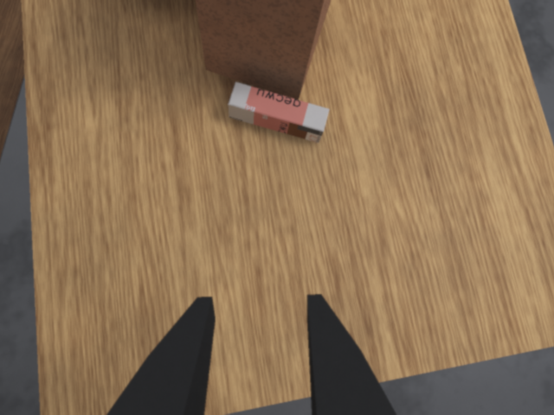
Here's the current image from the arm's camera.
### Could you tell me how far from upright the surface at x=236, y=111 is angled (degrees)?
0°.

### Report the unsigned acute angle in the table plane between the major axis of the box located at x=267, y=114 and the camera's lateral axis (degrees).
15°.

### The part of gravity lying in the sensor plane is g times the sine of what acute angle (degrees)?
14°.

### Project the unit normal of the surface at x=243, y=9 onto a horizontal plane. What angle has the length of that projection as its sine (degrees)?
90°.

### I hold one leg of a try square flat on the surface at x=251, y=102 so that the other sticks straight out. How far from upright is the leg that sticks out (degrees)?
0°.

